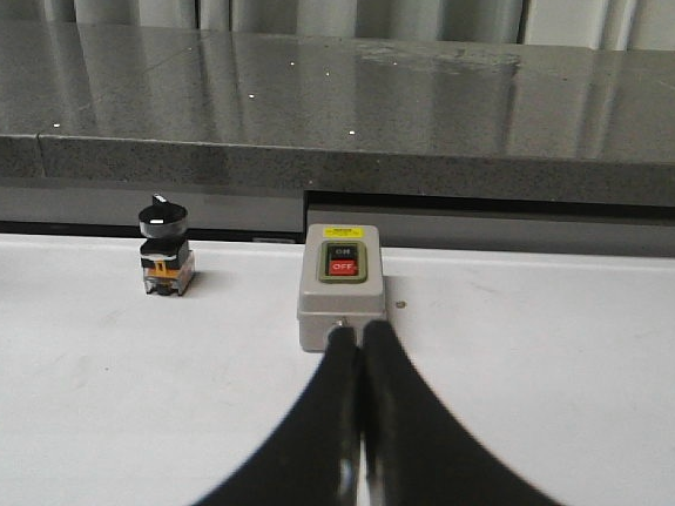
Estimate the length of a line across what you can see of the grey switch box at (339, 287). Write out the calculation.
Physical span ≈ 5.6 cm
Edge pixels: (299, 287), (383, 287)
Apparent span = 383 - 299 = 84 px
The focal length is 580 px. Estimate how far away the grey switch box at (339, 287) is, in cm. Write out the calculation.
Distance = focal length × physical span / apparent span = 580 × 5.6 / 84 = 38.7 cm
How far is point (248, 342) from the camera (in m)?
0.407
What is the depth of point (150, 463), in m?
0.312
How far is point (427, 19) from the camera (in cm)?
109.1
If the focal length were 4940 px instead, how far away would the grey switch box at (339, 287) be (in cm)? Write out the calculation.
Distance = focal length × physical span / apparent span = 4940 × 5.6 / 84 = 329.3 cm
